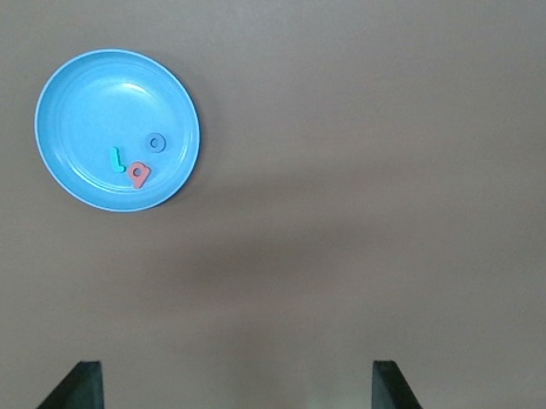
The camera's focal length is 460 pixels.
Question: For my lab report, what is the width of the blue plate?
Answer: about 19.8 cm

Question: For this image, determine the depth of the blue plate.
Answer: about 56.6 cm

